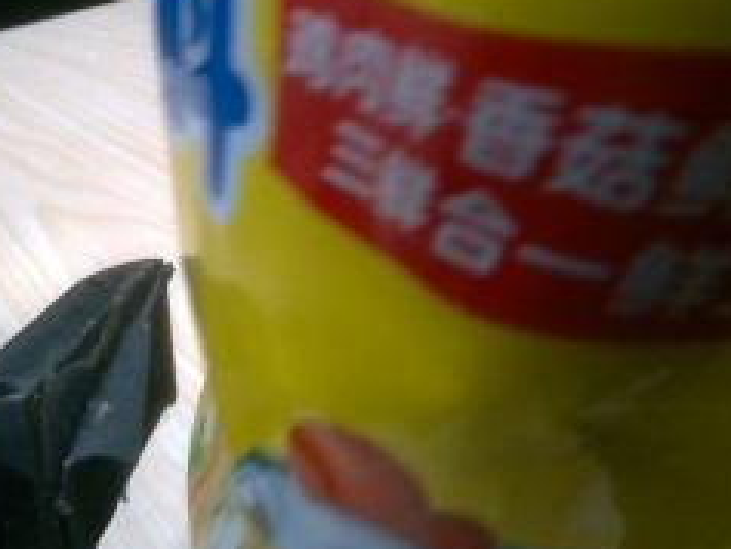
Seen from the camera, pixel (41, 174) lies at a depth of 29.6cm.
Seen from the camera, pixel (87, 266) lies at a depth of 23.5cm.
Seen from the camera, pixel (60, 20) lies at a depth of 49.8cm.
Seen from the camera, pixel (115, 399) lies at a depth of 7.6cm.
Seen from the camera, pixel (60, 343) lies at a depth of 7.4cm.
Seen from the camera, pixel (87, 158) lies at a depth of 30.4cm.
